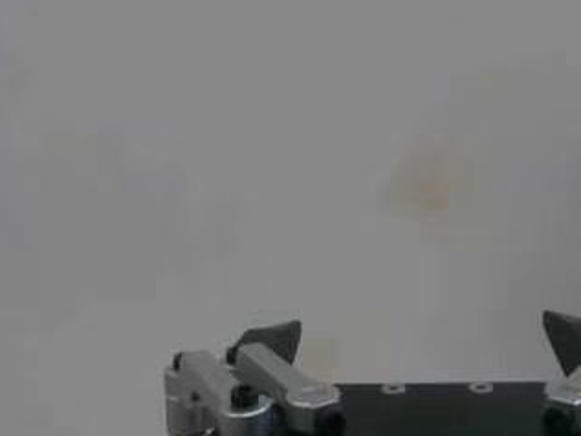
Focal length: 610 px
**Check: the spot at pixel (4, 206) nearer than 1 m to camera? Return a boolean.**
True

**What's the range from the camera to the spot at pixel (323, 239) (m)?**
About 0.676 m

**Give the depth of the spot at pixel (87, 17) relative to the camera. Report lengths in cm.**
About 66.1 cm

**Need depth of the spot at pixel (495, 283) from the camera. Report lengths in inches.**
About 26.9 in

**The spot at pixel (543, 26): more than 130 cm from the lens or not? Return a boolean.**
False

